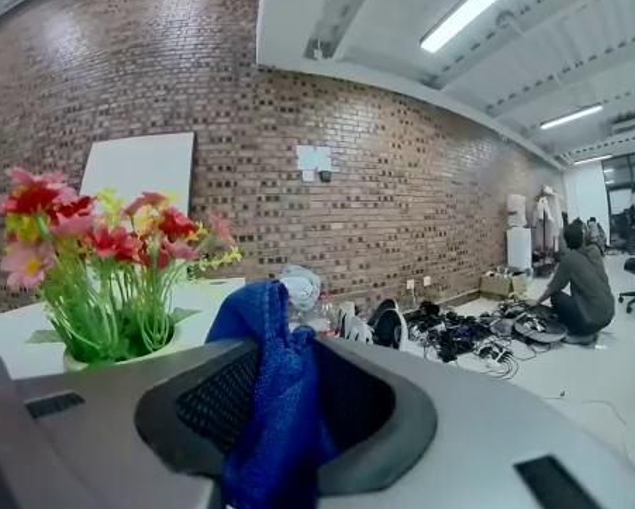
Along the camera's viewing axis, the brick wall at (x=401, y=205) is 1.99m out.
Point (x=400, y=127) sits 1.97m from the camera.
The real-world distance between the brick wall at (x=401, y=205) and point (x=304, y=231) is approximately 1.02m.
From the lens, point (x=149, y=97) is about 1.15m away.
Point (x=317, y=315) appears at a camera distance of 1.62m.
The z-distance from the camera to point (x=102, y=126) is 1.03m.
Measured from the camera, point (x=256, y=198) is 1.53m away.
